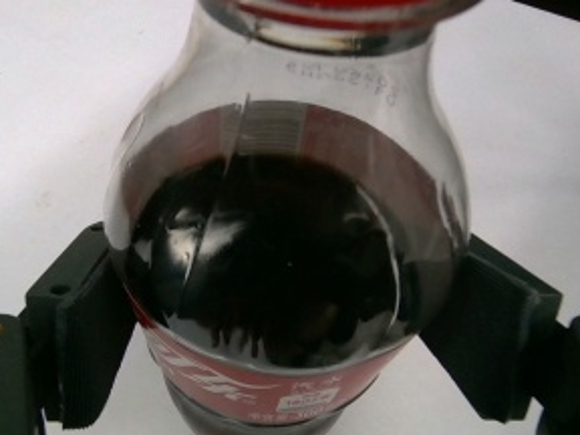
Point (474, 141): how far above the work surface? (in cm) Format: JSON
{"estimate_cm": 0.0}
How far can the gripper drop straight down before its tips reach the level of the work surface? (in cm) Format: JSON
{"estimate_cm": 9.7}
